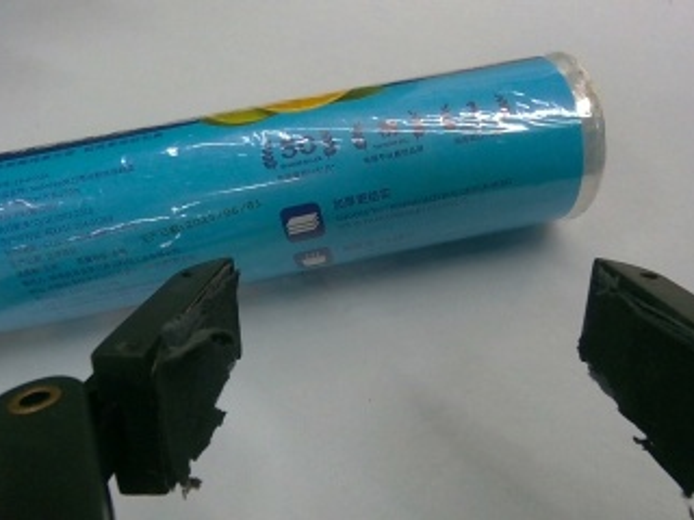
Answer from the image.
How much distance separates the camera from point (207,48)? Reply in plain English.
Point (207,48) sits about 275 mm away.
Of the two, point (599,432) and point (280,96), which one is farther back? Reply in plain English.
Point (280,96) is the farther one.
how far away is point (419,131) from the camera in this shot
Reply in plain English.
I'd say 141 mm.
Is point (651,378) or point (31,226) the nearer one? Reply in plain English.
Point (651,378), by the look of it.
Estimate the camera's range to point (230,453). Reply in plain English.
Looks like 147 mm.
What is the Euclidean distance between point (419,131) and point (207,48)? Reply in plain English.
Somewhere around 187 mm.
